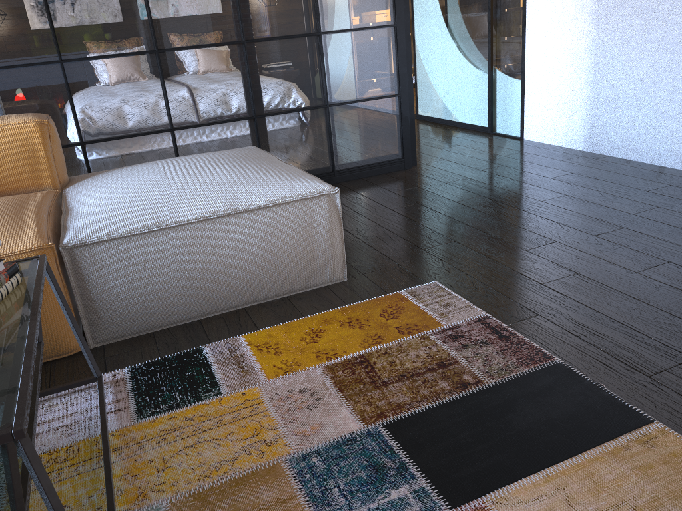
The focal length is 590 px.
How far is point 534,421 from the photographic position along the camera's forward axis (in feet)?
4.23

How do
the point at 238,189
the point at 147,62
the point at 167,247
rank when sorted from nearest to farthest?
1. the point at 167,247
2. the point at 238,189
3. the point at 147,62

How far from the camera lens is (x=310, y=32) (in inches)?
122

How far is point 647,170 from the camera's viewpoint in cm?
304

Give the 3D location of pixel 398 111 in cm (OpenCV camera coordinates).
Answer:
(34, -86, 344)

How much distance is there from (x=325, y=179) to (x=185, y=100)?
2.87ft

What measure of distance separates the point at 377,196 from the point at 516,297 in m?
1.34

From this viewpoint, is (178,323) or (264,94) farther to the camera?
(264,94)

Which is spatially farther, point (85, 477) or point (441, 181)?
point (441, 181)

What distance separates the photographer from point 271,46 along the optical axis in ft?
9.97

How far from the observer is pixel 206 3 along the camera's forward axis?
2854 mm

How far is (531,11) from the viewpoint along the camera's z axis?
146 inches

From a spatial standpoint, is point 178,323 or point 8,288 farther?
point 178,323

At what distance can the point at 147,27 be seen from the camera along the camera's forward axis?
279 centimetres

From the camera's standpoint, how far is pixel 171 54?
2863 mm

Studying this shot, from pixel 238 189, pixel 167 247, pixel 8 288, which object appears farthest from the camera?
pixel 238 189

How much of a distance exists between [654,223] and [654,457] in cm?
145

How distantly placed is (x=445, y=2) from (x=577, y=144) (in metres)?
1.65

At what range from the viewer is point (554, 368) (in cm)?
147

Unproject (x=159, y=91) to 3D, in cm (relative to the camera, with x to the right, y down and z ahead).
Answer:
(-89, -82, 289)

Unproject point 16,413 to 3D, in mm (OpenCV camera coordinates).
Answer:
(-436, 207, 794)

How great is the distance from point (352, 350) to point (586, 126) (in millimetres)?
2572

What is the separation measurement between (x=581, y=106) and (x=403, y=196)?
1340 millimetres
